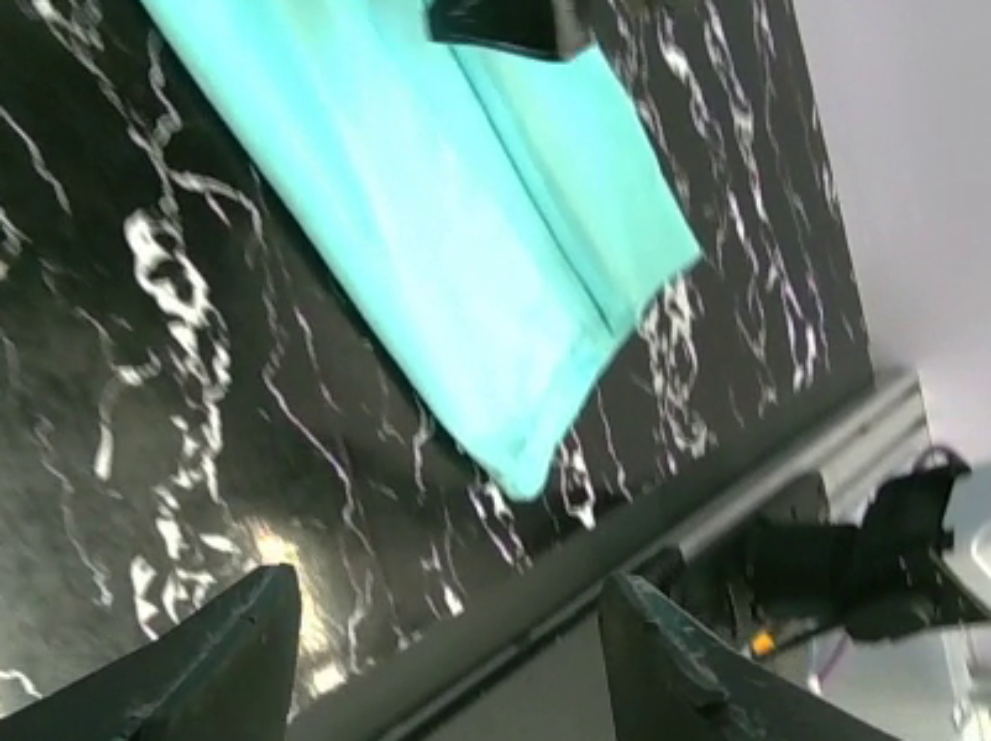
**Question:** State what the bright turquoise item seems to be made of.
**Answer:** It seems to be made of fabric.

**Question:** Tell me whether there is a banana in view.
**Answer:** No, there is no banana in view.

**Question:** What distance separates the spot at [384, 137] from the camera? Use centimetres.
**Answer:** Around 41.7 centimeters.

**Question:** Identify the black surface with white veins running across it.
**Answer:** It is a tabletop with a marble-like pattern.

